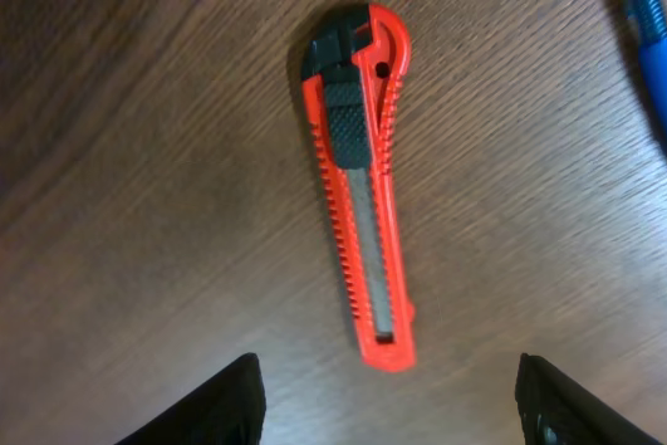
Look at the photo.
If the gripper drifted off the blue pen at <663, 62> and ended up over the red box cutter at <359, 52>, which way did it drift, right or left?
left

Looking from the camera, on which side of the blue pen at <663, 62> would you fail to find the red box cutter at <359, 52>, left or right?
right

